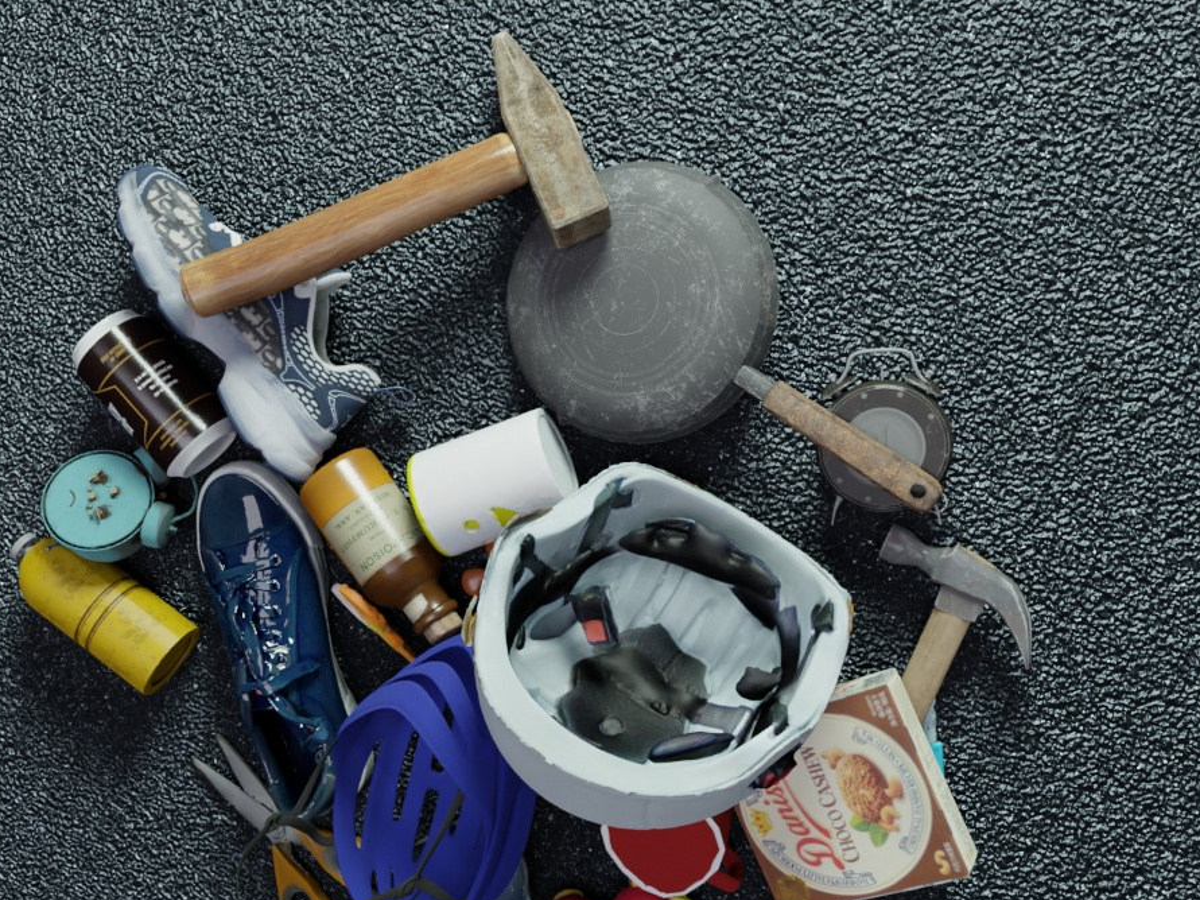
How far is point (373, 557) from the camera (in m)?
0.911
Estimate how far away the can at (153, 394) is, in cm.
98.3
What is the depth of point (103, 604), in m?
0.995
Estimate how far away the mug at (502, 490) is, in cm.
91.8
